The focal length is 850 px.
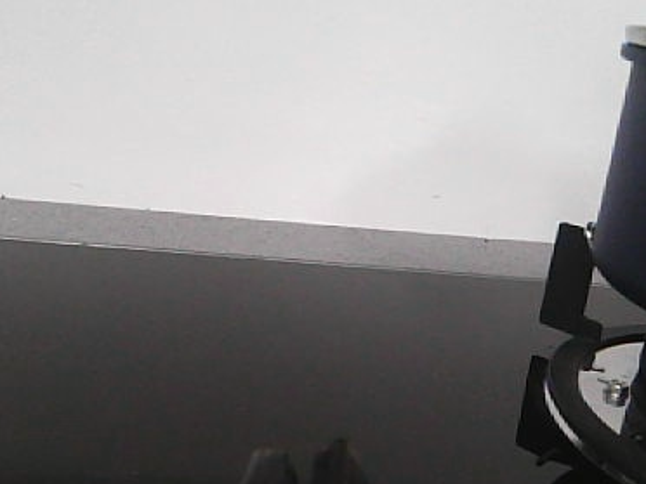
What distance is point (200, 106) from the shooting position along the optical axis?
21.81 inches

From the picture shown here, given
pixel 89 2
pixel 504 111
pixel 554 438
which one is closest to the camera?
pixel 554 438

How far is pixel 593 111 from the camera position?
569 millimetres

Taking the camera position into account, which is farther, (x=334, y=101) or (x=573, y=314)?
(x=334, y=101)

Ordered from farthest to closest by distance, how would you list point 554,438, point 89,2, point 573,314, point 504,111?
point 504,111 → point 89,2 → point 573,314 → point 554,438

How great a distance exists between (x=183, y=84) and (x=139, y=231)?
0.098 metres

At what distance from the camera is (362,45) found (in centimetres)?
54.7

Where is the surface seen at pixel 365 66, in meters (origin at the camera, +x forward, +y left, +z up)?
(0.551, -0.027, 0.112)

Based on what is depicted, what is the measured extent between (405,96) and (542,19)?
97 millimetres

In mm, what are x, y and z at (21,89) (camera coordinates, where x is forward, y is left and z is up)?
(545, 191, 97)

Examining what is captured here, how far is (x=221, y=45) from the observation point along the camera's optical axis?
542mm

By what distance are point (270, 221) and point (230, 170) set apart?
1.72 inches

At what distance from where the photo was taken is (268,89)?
553mm

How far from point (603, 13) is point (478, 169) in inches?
4.81

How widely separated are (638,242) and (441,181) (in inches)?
11.02

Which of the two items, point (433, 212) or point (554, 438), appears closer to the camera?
point (554, 438)

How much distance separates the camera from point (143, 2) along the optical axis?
1.743ft

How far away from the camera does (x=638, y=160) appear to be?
30.4 centimetres

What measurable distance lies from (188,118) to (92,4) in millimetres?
89

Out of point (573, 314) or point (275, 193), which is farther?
point (275, 193)

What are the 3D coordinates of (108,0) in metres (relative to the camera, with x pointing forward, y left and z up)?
(0.530, 0.132, 0.148)

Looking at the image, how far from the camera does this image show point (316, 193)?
0.577m

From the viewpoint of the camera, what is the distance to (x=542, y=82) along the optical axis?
561mm
